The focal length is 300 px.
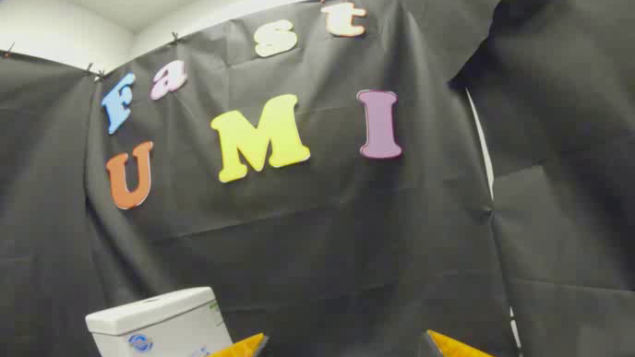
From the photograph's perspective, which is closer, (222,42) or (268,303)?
(268,303)

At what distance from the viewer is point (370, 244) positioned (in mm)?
1110

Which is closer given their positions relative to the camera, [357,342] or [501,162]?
[501,162]

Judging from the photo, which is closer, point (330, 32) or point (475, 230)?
point (475, 230)

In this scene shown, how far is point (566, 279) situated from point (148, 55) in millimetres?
2283

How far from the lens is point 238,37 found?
1.358 metres

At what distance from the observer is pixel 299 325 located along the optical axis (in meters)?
1.114

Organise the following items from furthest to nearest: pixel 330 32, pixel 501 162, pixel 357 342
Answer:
pixel 330 32
pixel 357 342
pixel 501 162

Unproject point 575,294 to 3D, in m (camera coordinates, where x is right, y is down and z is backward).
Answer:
(0.646, 0.305, -0.472)

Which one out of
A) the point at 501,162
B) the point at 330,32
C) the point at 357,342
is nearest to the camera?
the point at 501,162

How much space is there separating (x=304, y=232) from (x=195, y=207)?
0.505 meters

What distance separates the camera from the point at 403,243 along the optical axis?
108.5 cm

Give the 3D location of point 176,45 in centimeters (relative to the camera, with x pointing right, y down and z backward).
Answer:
(-84.4, -93.8, -144.1)

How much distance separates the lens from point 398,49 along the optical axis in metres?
1.155

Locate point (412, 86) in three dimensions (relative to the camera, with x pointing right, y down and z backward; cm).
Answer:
(36.6, -44.1, -111.0)

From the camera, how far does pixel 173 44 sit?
1449 millimetres

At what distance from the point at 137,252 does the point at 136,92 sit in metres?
1.002

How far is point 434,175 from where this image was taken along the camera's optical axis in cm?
104.4

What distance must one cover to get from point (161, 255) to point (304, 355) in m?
0.843

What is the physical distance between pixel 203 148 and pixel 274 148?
13.22 inches

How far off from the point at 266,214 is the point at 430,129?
741mm

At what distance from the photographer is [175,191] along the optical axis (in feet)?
4.087

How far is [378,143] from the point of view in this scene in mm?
1117
